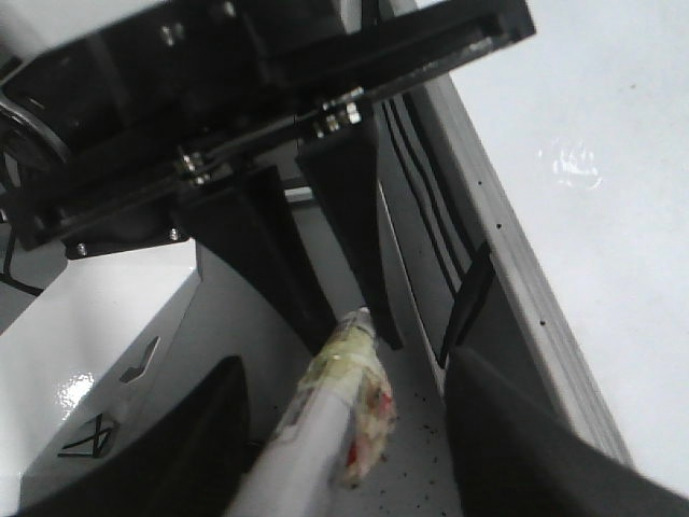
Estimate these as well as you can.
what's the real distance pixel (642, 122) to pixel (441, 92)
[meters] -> approximately 0.141 meters
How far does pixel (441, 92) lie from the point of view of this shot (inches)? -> approximately 15.0 inches
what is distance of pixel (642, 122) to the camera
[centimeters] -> approximately 27.8 centimeters
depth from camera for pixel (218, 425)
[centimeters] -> approximately 8.9 centimeters
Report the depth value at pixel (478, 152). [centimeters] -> approximately 34.3 centimeters
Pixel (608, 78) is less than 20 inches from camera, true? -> yes
